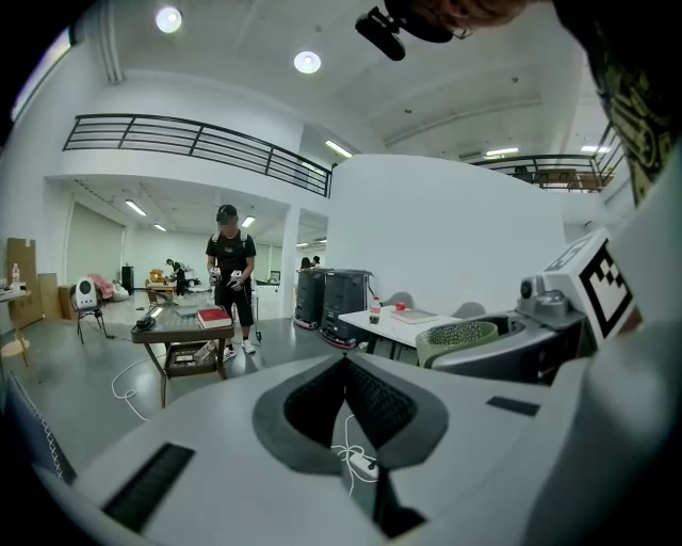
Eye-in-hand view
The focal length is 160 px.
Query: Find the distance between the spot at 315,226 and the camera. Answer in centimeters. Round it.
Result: ~494 centimeters
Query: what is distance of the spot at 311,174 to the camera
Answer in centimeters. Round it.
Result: ~368 centimeters
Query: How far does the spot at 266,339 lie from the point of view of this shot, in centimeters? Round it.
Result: ~215 centimeters
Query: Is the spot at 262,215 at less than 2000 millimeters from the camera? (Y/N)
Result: N
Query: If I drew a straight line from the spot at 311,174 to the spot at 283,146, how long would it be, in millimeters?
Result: ~955 millimeters
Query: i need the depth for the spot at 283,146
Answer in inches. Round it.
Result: ~120 inches
